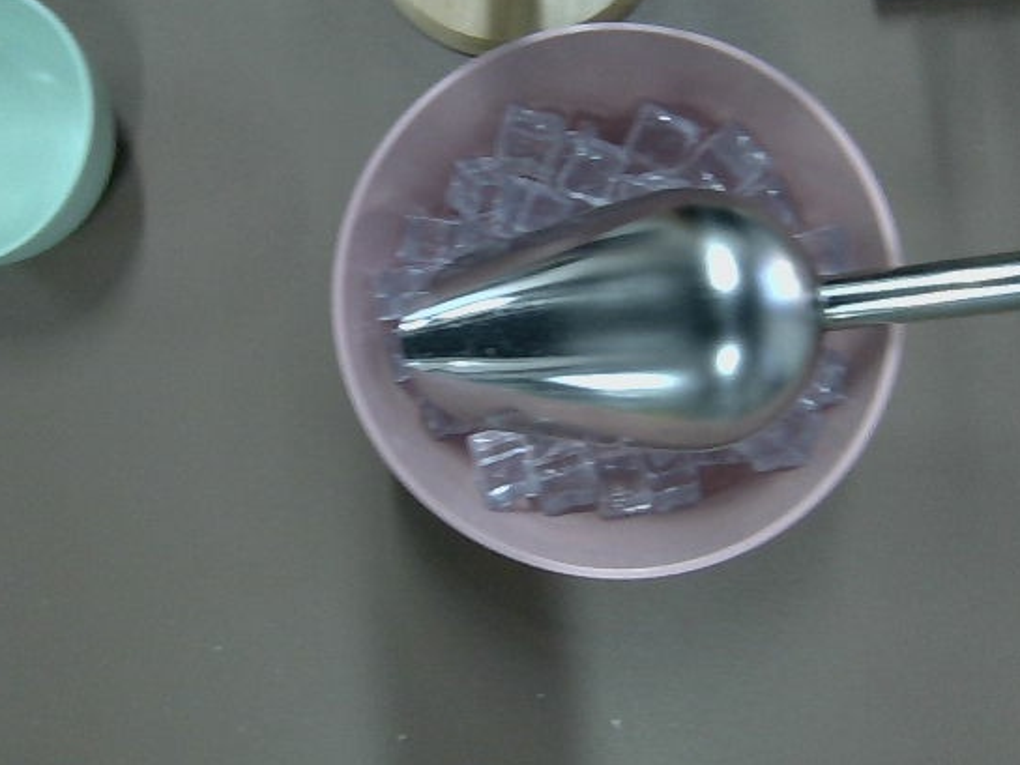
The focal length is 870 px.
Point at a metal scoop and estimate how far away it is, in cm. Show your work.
Position in the image: (657, 320)
Edge pixels: (716, 444), (748, 212)
Apparent size = √((748 − 716)² + (444 − 212)²) = 234 px
Real size ≈ 8.0 cm
Distance = focal length × real size / apparent size = 870 × 8.0 / 234 = 29.7 cm
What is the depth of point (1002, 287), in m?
0.266
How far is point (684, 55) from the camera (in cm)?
32.2
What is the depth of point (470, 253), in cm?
34.2
